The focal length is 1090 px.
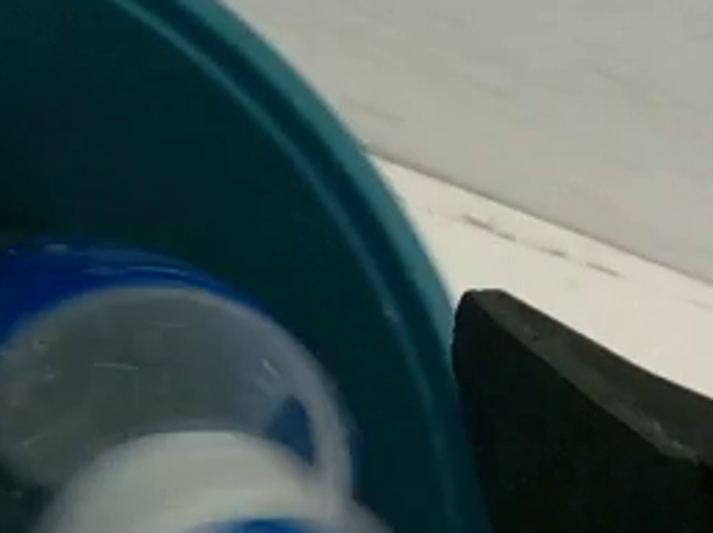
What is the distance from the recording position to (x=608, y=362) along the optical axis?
0.394ft

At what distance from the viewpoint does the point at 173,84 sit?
221 mm

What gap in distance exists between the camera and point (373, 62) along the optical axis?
43.9 cm

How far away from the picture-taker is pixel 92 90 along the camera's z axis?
0.766 ft

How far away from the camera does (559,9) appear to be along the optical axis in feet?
1.284

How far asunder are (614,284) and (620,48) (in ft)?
0.567

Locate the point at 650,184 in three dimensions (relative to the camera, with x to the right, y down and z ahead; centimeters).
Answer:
(12.4, -3.6, 49.2)

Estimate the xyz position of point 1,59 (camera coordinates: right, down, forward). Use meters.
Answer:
(-0.079, -0.046, 0.230)

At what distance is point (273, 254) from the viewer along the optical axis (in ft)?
0.762

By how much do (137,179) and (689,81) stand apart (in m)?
0.244

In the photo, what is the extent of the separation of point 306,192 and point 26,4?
6.9 cm

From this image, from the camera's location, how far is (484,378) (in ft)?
0.470

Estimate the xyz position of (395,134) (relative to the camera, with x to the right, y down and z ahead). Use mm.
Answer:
(16, -59, 491)

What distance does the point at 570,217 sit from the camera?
53.2cm

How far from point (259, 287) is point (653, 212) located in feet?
1.038

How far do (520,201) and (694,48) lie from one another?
14.1 centimetres

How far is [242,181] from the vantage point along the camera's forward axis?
229mm
